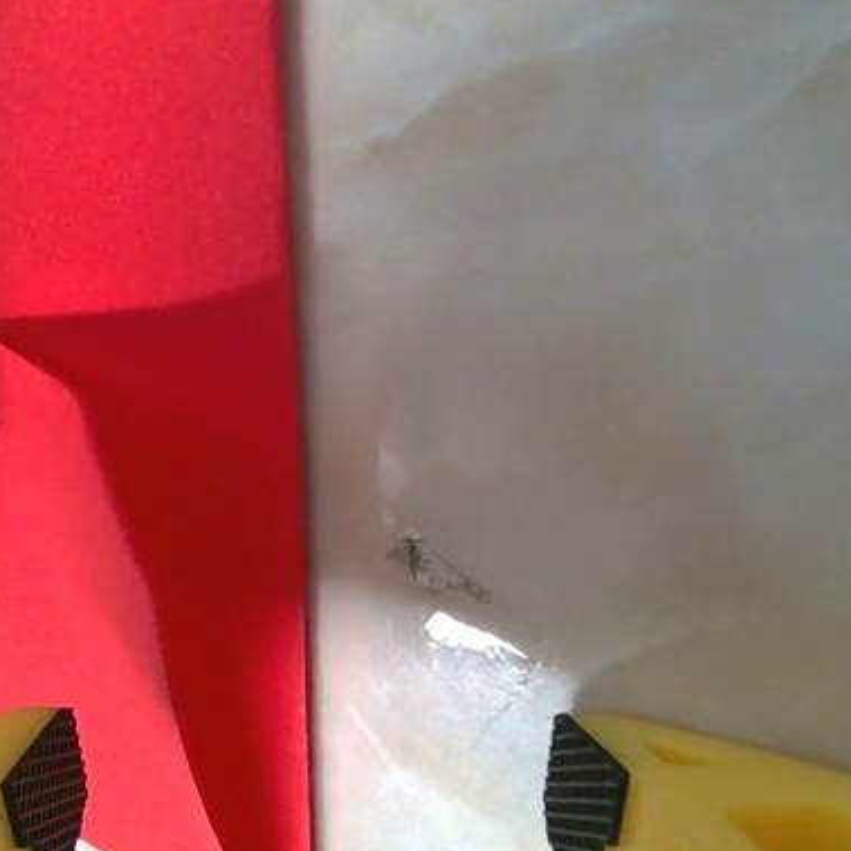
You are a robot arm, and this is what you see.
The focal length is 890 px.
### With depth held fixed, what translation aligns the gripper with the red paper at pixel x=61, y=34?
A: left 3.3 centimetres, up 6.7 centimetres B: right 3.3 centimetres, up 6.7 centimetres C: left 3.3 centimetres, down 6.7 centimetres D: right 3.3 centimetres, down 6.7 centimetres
A

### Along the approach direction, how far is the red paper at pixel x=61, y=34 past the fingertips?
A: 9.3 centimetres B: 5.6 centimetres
B

